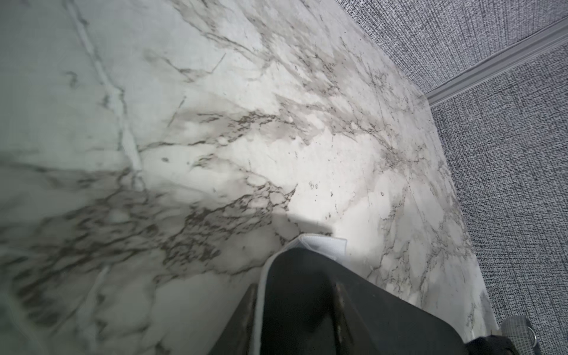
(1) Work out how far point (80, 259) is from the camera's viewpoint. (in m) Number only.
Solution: 0.068
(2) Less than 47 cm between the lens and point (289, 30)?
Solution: yes
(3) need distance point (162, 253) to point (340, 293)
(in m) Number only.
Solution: 0.077
